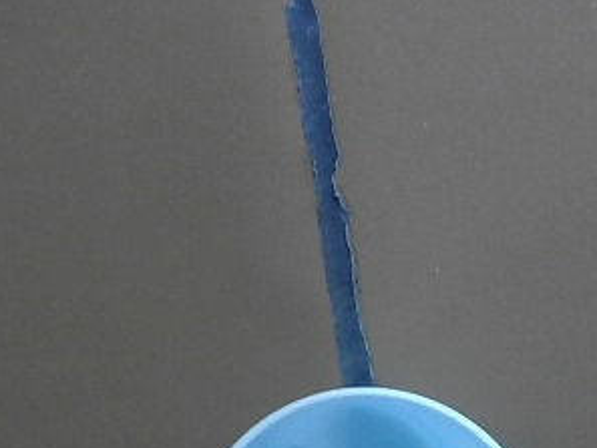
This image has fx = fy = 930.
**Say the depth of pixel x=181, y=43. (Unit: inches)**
Approximately 11.3in

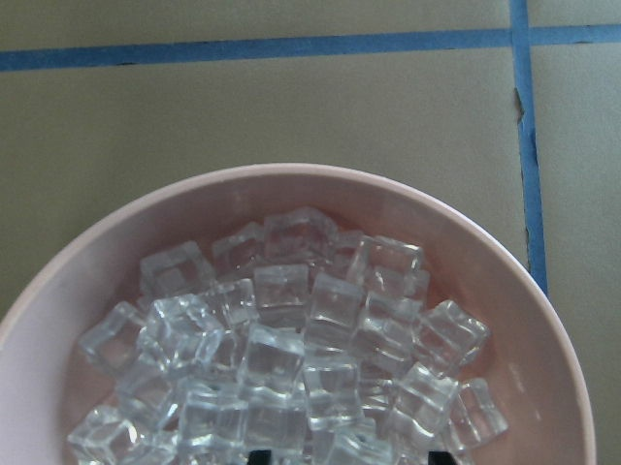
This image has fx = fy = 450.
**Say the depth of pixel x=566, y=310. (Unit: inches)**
Approximately 9.9in

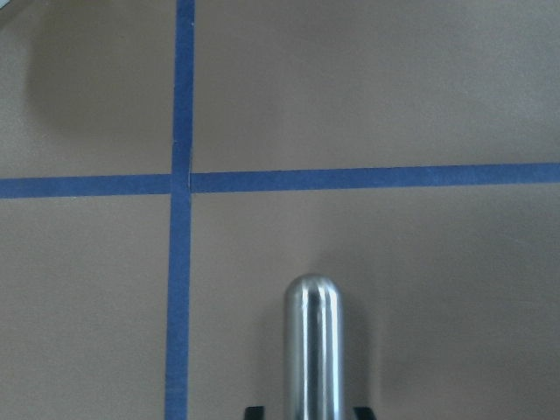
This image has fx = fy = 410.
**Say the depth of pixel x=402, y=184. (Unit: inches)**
Approximately 7.5in

